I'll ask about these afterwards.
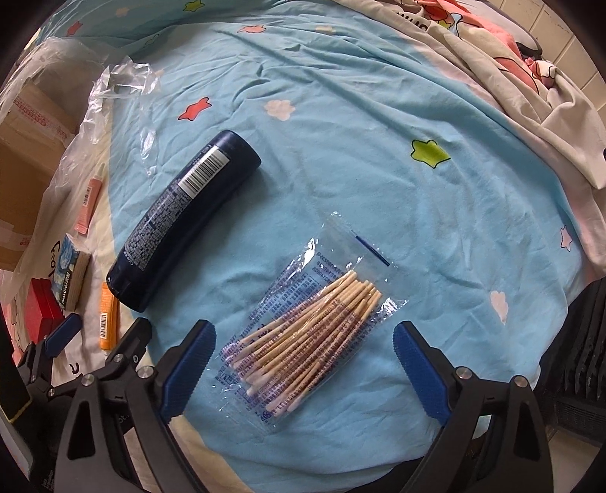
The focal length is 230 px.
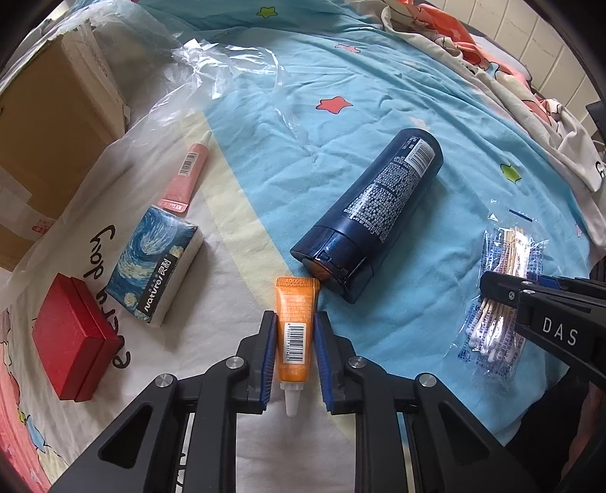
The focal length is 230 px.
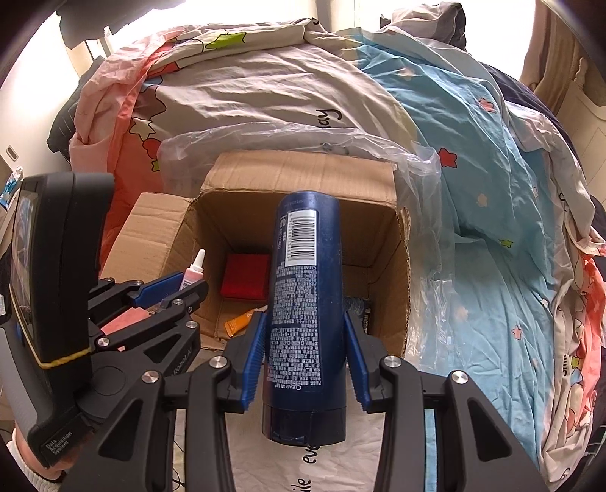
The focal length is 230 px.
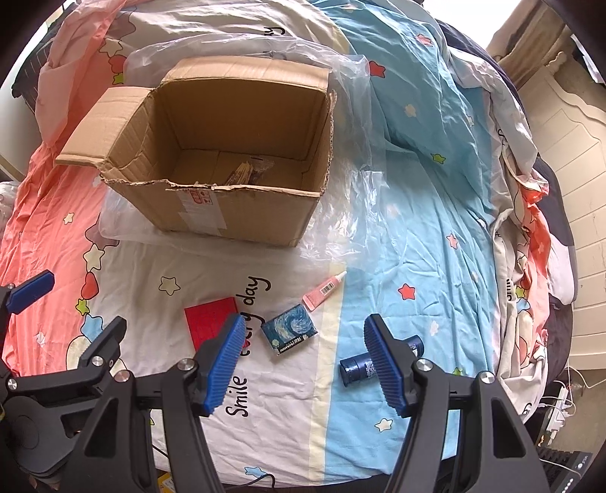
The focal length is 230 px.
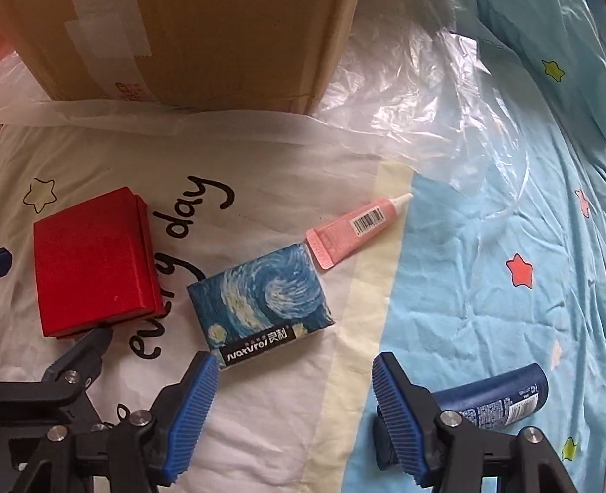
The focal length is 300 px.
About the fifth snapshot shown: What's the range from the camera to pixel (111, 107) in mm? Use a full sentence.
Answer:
Seen from the camera, pixel (111, 107) lies at a depth of 166 mm.
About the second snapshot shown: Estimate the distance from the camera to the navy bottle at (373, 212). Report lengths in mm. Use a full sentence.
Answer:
The navy bottle at (373, 212) has a depth from the camera of 111 mm.
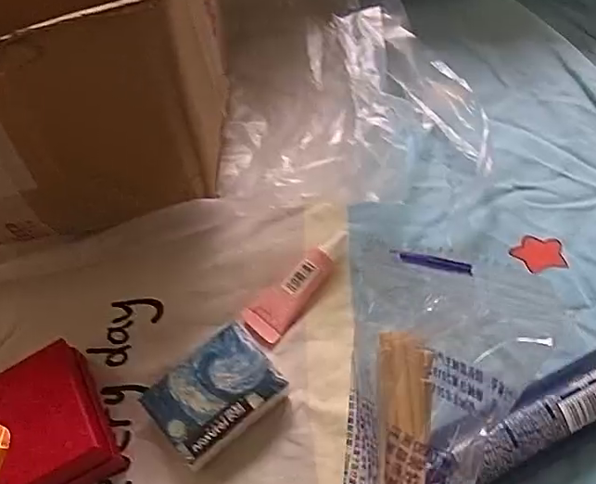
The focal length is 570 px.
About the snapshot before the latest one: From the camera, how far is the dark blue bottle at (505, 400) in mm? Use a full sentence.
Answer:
Relative to the camera, the dark blue bottle at (505, 400) sits at a depth of 138 mm.
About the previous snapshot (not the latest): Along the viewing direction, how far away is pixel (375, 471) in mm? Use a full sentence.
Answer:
Pixel (375, 471) has a depth from the camera of 144 mm.
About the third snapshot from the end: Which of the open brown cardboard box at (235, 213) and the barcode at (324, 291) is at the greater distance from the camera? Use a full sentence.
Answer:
Ranking the open brown cardboard box at (235, 213) and the barcode at (324, 291) by depth, the farther comes out as the barcode.
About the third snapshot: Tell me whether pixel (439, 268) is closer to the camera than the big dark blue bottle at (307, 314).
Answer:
no
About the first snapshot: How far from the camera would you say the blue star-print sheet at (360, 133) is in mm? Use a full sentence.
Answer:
The scene depth at the blue star-print sheet at (360, 133) is 147 mm.
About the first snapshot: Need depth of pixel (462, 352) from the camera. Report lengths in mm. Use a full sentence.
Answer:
Looking through the camera, pixel (462, 352) is about 121 mm away.
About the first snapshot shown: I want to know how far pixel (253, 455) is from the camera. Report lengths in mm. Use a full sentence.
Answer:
The range from the camera to pixel (253, 455) is 118 mm.
